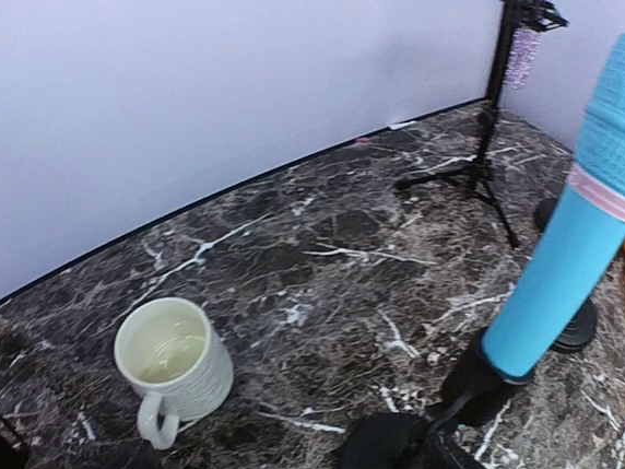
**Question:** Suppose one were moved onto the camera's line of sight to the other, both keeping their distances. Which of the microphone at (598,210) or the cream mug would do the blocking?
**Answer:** the microphone

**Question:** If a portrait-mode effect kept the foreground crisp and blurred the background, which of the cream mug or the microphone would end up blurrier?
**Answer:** the cream mug

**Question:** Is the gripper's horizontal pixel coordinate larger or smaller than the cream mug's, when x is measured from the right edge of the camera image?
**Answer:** smaller

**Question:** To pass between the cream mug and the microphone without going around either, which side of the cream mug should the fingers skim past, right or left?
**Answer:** right

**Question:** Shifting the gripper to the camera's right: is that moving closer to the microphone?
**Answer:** yes

